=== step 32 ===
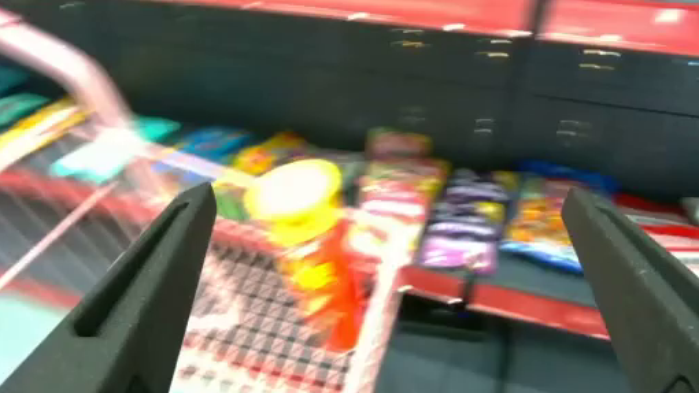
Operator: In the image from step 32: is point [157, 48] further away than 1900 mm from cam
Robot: Nope.
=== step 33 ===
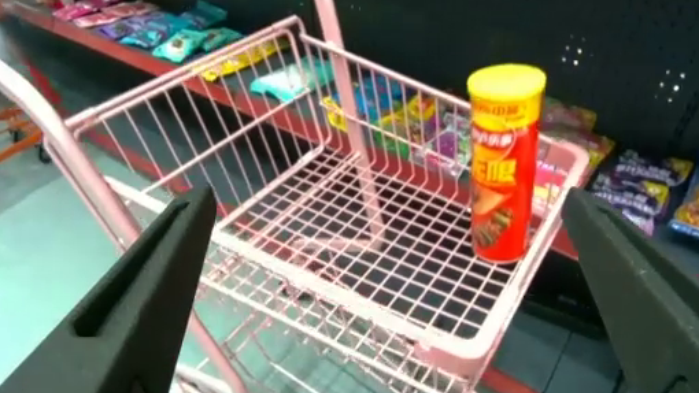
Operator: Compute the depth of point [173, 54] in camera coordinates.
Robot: 1165 mm.
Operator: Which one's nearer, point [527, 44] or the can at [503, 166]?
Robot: The can at [503, 166].
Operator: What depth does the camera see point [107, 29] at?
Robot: 1314 mm.
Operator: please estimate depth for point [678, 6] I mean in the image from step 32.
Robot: 367 mm.
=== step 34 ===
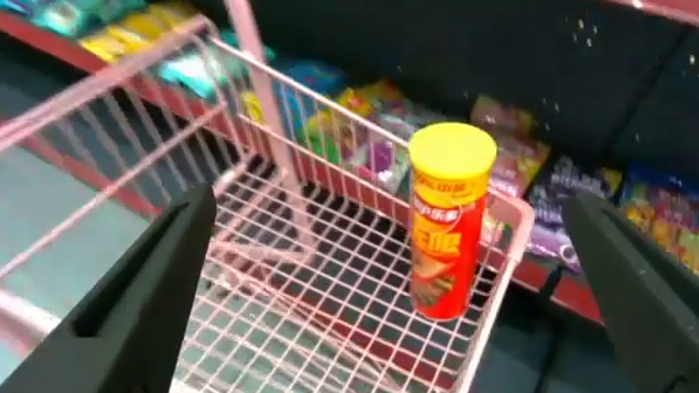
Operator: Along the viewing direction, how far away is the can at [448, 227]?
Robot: 381 mm.
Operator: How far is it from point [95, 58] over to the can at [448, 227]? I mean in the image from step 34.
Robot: 904 mm.
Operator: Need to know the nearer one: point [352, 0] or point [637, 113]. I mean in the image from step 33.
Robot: Point [637, 113].
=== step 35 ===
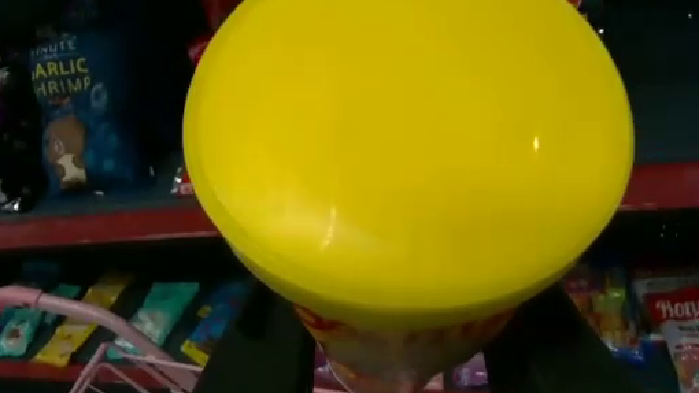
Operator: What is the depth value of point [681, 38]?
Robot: 552 mm.
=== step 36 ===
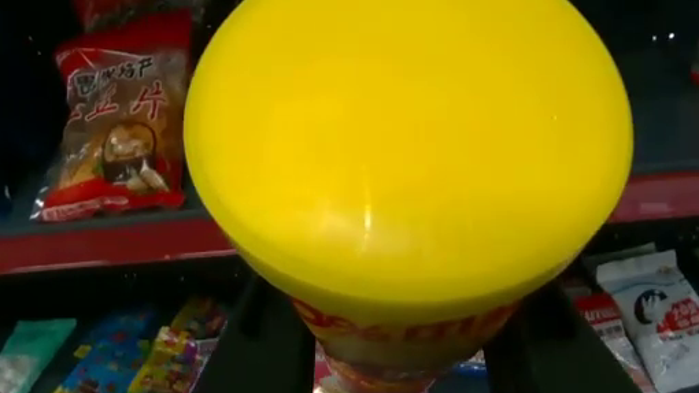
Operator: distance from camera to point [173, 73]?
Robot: 556 mm.
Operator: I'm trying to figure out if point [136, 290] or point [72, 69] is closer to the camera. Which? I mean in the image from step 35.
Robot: Point [72, 69].
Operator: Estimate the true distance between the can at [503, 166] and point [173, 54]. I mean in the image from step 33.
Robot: 1003 mm.
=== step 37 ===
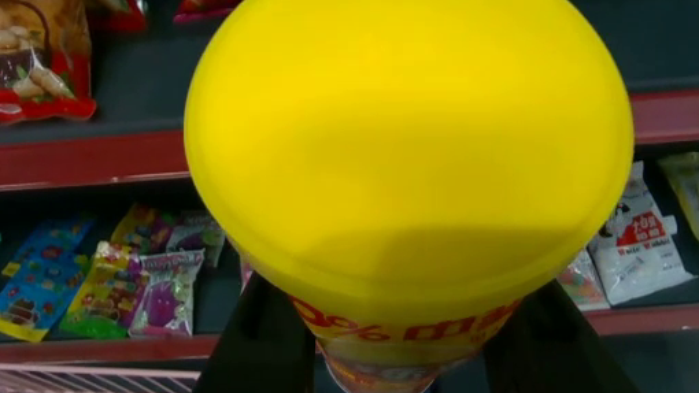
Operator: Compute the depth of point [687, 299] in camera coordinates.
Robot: 654 mm.
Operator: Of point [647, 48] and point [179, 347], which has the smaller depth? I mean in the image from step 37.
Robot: Point [647, 48].
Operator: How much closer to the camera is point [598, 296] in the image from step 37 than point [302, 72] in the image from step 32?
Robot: 228 mm.
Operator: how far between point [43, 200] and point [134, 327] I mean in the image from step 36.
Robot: 448 mm.
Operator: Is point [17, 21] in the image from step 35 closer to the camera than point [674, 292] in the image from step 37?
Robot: Nope.
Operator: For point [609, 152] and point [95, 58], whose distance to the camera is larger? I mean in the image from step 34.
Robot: Point [95, 58].
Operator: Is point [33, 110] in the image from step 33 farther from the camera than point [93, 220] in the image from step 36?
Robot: Nope.
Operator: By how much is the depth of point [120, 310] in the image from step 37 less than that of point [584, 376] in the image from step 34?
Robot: 230 mm.
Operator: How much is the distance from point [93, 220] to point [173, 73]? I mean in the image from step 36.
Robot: 199 mm.
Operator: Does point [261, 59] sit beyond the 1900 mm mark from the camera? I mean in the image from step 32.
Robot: Nope.
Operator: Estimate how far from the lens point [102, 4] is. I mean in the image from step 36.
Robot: 633 mm.
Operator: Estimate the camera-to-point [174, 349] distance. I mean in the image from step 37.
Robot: 686 mm.
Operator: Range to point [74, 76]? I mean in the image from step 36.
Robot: 566 mm.
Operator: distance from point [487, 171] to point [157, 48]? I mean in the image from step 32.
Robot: 717 mm.
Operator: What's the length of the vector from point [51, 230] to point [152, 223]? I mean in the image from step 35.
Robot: 209 mm.
